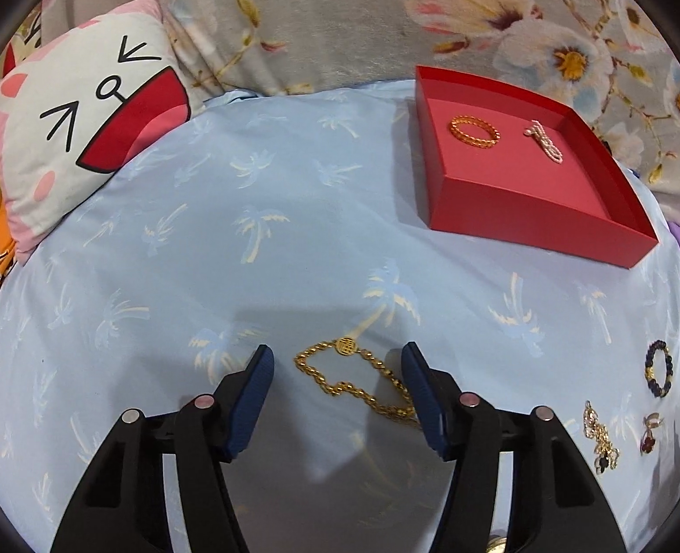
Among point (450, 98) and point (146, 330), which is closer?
point (146, 330)

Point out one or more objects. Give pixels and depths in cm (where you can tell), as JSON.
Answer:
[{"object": "blue palm-print sheet", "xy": [204, 264], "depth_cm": 15.9}, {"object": "gold ring-style bracelet", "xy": [474, 132]}]

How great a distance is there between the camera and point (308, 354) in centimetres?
12.5

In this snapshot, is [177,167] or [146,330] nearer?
[146,330]

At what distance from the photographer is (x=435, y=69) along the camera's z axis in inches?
9.75

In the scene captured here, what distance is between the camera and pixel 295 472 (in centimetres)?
9.1

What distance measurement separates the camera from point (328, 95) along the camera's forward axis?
0.318 meters

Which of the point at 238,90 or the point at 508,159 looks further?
the point at 238,90

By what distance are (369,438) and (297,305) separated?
7.7cm

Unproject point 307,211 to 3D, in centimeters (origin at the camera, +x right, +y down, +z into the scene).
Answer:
(-2.3, -4.6, 18.6)

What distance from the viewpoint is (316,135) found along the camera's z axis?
0.795 ft

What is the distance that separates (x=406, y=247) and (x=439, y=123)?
18.7 centimetres

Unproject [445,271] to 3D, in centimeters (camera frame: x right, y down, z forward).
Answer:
(6.4, -0.3, 15.5)

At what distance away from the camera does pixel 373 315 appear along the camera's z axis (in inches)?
5.45

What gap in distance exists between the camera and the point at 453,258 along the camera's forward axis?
0.532 ft

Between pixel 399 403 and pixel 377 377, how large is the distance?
16 mm

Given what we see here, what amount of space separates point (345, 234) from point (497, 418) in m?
0.137

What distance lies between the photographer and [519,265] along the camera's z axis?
0.158 metres
